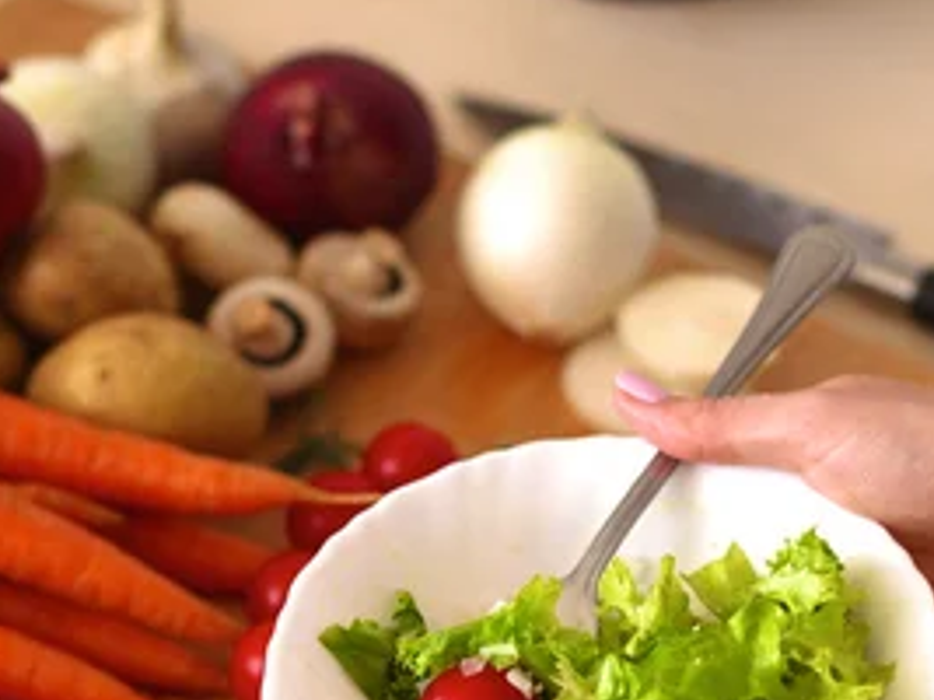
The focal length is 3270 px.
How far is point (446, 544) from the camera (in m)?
0.847
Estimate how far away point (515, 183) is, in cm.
102.1
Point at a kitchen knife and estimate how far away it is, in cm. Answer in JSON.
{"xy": [876, 243], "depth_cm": 107.1}
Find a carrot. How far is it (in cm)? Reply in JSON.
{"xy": [22, 435], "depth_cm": 96.7}
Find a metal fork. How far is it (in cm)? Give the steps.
Pixel: (732, 372)
Opposite edges: (557, 617), (837, 232)
Size in pixels = sqrt((837 - 557)**2 + (617 - 232)**2) = 476 px
Real size ~ 12.6 cm
Depth = focal length * real size / size in pixels = 3270 * 12.6 / 476 = 86.6 cm
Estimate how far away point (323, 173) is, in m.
1.046
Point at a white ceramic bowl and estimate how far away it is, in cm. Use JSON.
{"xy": [543, 537], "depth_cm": 85.1}
